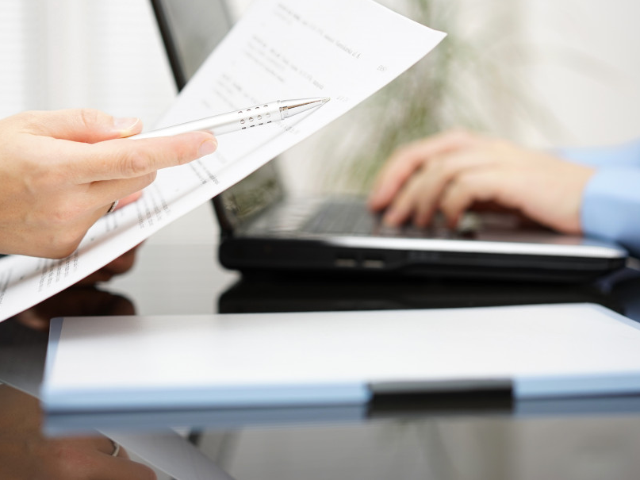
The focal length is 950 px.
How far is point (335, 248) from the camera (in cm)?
56.4
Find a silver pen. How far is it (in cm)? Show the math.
Pixel: (239, 117)
Endpoints: (129, 139), (327, 100)
Span in pixels = sqrt((327 - 129)^2 + (139 - 100)^2) = 202 px
True span: about 8.9 cm
Distance from the camera = focal length * true span / span in pixels = 950 * 8.9 / 202 = 41.9 cm
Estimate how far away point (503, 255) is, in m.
0.558
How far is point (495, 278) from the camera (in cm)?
57.1
